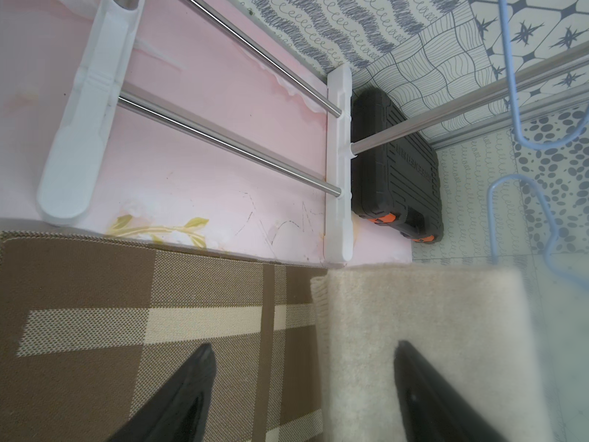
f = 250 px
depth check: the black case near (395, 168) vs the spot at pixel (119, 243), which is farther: the black case near (395, 168)
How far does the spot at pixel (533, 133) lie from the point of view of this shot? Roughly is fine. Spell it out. sixty centimetres
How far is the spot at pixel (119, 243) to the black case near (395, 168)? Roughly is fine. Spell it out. fifty centimetres
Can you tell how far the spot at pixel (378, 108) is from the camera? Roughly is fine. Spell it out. fifty-three centimetres
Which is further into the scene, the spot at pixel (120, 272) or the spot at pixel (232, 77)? the spot at pixel (232, 77)
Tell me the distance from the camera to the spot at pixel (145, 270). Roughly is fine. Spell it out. twenty-six centimetres
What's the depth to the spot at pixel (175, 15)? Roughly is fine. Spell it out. thirty-three centimetres
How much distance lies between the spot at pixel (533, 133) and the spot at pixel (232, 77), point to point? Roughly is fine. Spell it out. seventy-four centimetres
